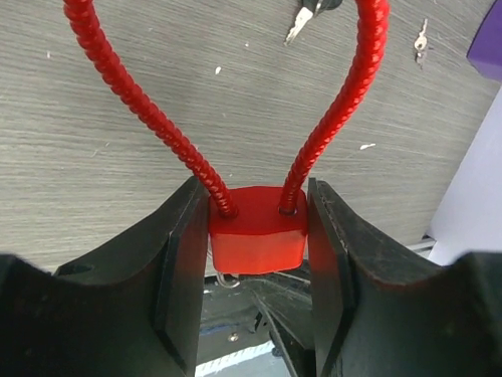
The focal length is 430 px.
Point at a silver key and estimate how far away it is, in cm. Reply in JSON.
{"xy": [305, 14], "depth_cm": 33.9}
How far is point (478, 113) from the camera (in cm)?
64.5
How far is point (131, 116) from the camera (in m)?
0.286
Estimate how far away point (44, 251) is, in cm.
28.8
